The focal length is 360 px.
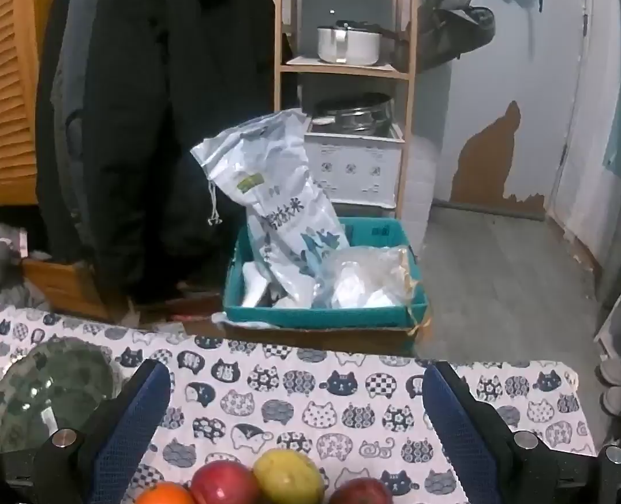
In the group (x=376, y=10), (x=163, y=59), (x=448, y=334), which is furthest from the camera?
(x=448, y=334)

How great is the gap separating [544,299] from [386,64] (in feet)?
3.331

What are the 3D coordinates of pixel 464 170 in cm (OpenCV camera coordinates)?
(74.0, -39.4, 156.9)

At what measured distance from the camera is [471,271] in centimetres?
128.4

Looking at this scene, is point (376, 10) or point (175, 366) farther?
point (376, 10)

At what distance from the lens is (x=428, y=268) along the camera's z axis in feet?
4.266

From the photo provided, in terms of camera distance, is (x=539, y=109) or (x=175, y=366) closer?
(x=175, y=366)

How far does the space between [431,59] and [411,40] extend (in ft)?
0.378

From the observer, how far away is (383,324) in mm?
595

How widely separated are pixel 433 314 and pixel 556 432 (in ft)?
2.502

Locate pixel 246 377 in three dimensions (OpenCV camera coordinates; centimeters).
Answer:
(-8.3, 16.4, 44.2)

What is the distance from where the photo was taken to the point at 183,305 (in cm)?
90.5

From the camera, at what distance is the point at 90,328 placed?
48.6cm

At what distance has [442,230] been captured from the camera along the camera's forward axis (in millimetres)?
1511

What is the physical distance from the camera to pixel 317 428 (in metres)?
0.396

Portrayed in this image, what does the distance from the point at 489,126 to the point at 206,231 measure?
4.516 ft

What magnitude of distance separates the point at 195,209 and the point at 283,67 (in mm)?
357

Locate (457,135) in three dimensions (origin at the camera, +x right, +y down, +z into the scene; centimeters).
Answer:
(67.6, -54.0, 147.7)

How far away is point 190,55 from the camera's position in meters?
0.551

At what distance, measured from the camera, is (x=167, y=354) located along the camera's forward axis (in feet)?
1.485

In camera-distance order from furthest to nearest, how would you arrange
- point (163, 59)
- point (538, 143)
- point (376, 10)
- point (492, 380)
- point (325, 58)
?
point (538, 143) → point (376, 10) → point (325, 58) → point (163, 59) → point (492, 380)

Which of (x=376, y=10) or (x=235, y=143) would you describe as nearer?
(x=235, y=143)

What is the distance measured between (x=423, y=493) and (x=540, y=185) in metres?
1.727
